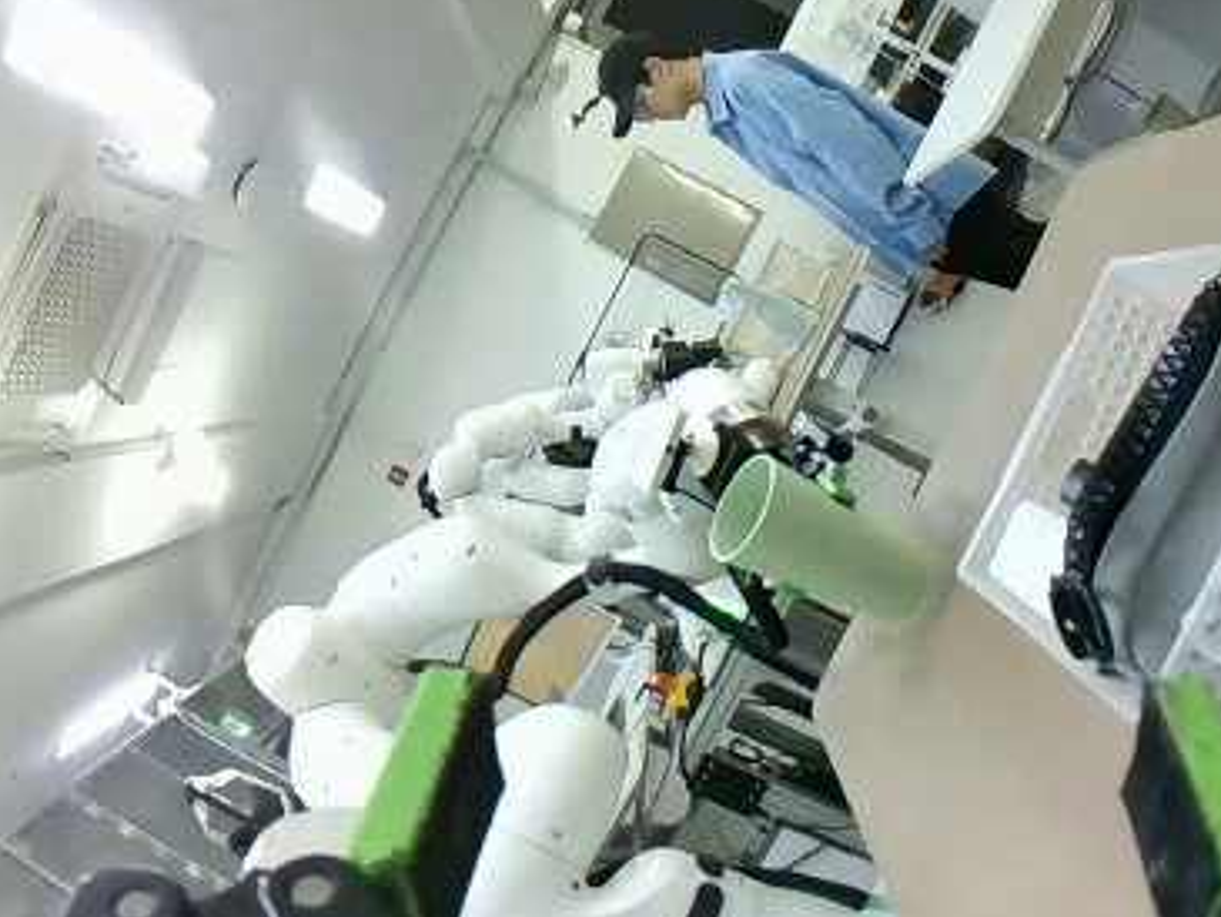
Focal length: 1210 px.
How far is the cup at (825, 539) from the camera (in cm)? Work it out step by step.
Real size ≈ 7.2 cm
Endpoints: (800, 590), (842, 506)
Size in pixels = √((842 − 800)² + (590 − 506)²) = 94 px
Distance = focal length × real size ÷ size in pixels = 1210 × 7.2 ÷ 94 = 92.7 cm
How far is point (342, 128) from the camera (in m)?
3.915
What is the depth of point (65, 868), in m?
3.393
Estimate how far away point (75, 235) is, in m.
2.451
